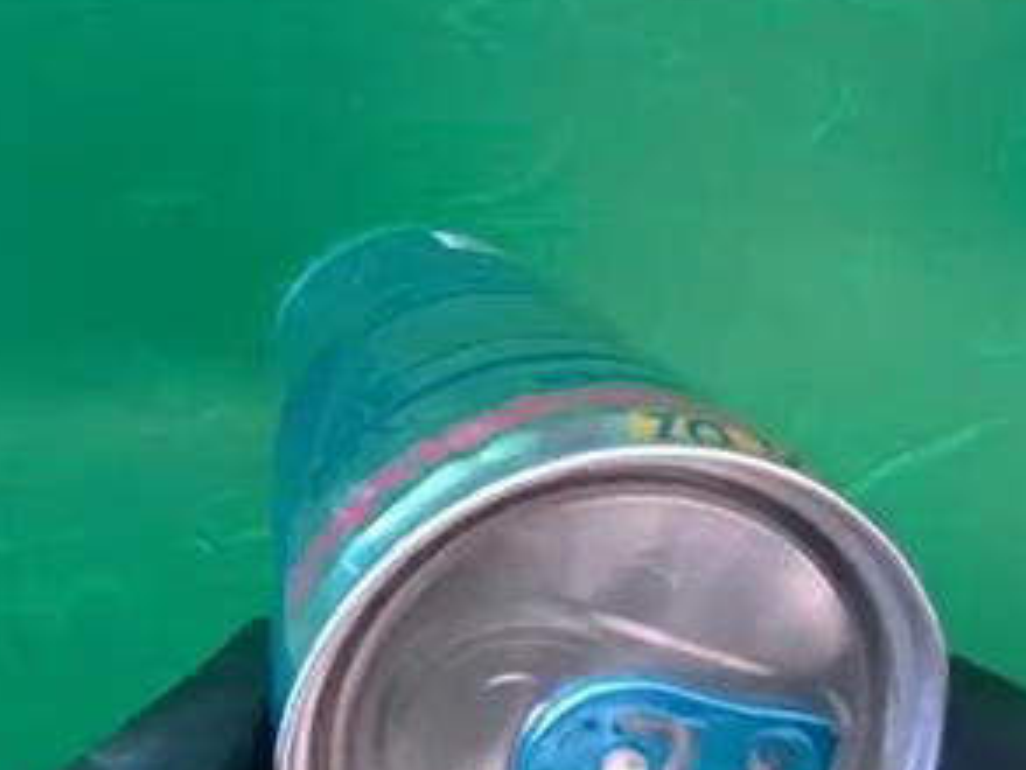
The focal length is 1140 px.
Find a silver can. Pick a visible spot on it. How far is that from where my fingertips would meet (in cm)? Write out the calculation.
Where the fingertips would meet: pixel (591, 675), depth ≈ 11.0 cm
Silver can: pixel (611, 673), depth ≈ 8.3 cm
Forward = object depth − fingertip depth = 8.3 − 11.0 = -2.7 cm
Right of the fingertips ≈ -0.1 cm
Down from the fingertips ≈ -0.5 cm
Total distance = √(forward² + right² + down²) = √((-2.7)² + (-0.1)² + (-0.5)²) = 2.7 cm
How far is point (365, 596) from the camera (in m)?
0.076
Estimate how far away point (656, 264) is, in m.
0.217
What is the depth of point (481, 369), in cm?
9.7
